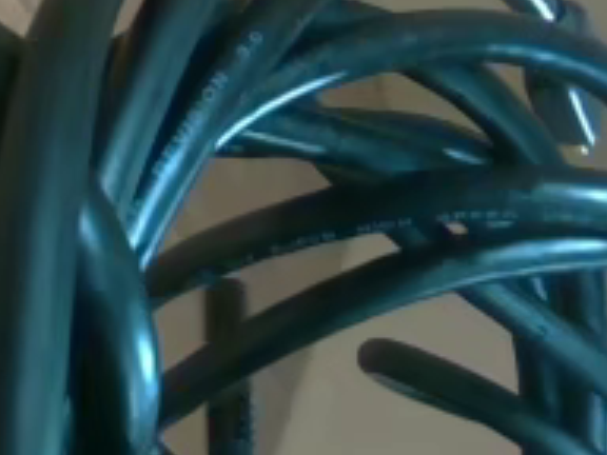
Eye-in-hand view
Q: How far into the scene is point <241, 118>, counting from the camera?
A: 4 inches
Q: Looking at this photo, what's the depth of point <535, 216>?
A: 5 inches
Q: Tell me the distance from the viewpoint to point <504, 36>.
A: 6 inches
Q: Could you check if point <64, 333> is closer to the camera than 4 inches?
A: Yes
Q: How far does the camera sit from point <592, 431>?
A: 6 inches
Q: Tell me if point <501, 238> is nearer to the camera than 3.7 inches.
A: No
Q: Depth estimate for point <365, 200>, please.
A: 5 inches
